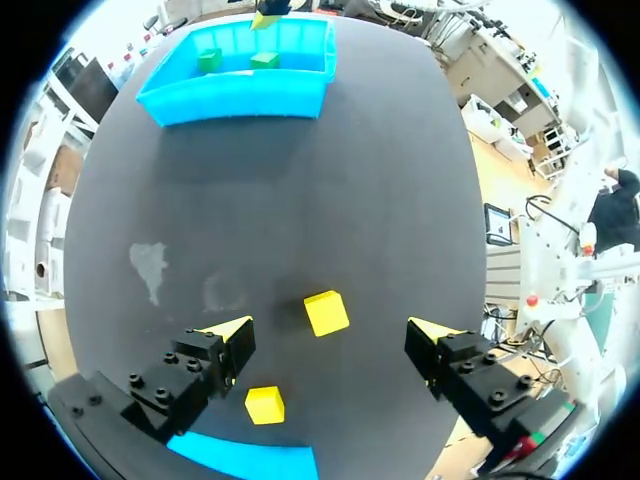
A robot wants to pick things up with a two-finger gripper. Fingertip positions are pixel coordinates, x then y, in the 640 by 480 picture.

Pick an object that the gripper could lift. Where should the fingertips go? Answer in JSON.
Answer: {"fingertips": [[297, 319], [349, 300]]}

